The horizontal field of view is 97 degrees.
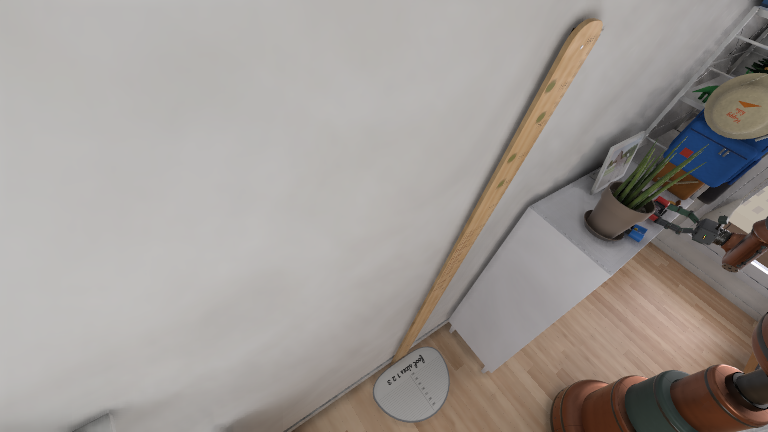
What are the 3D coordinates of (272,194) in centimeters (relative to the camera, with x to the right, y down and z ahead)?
(-16.3, -3.1, 49.8)

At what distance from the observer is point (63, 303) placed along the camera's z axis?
0.416 metres

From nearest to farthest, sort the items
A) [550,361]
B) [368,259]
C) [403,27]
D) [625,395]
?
[403,27]
[368,259]
[625,395]
[550,361]

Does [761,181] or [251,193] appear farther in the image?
[761,181]

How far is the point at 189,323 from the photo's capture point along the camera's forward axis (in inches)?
23.40

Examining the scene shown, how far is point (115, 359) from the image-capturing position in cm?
54.4

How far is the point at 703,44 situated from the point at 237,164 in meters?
1.748

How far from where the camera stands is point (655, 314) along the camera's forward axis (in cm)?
254.8

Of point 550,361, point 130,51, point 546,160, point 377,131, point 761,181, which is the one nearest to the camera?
point 130,51

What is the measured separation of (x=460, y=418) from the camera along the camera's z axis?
1838 millimetres

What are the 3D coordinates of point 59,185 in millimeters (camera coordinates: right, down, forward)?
(-308, -29, 324)

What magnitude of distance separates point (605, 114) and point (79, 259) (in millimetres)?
1418

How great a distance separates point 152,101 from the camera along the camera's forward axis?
0.322 m

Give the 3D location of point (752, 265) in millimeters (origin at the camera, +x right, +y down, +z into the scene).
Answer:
(2792, 375, 2588)

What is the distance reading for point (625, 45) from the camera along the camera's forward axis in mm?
876

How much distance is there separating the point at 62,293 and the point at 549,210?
4.607ft

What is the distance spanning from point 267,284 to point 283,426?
1.228 m

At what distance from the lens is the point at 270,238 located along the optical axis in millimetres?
565

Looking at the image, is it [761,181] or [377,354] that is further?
[761,181]

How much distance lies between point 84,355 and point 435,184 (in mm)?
682

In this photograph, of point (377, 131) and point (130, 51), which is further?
point (377, 131)

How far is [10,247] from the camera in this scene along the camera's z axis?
0.336 metres

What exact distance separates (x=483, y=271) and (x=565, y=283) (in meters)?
0.414
